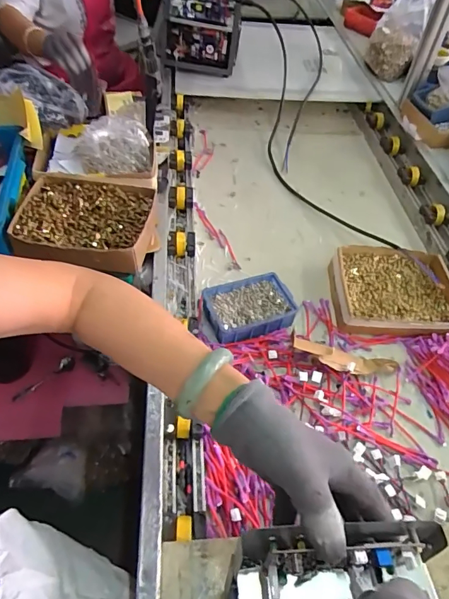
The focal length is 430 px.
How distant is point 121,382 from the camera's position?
1.028 meters

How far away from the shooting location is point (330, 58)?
1.487m

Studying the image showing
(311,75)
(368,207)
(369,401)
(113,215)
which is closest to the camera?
(369,401)

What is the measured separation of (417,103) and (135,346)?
1085mm

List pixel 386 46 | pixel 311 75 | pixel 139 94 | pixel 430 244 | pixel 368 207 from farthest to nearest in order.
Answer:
pixel 311 75, pixel 386 46, pixel 139 94, pixel 368 207, pixel 430 244

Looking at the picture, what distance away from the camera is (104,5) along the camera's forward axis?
4.638 ft

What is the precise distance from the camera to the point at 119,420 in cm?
122.5

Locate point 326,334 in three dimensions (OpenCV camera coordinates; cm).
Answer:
(18.2, 6.2, 76.5)

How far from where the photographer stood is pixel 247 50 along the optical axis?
4.824 ft

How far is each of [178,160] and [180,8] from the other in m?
0.527

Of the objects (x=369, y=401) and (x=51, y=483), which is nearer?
(x=369, y=401)

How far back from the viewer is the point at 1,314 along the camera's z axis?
0.338 meters

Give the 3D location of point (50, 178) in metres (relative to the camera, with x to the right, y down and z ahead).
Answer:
(-0.317, -0.219, 0.778)

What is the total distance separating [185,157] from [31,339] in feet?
1.859

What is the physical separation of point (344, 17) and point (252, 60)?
0.576 m

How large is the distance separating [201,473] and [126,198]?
49.0 cm

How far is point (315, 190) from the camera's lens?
41.41 inches

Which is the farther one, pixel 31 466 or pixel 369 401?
pixel 31 466

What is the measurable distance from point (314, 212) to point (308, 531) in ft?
2.671

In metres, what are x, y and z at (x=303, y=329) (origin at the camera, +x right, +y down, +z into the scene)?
(0.141, 0.054, 0.768)

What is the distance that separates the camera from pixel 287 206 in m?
1.021

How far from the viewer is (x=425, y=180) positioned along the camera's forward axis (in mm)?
1067
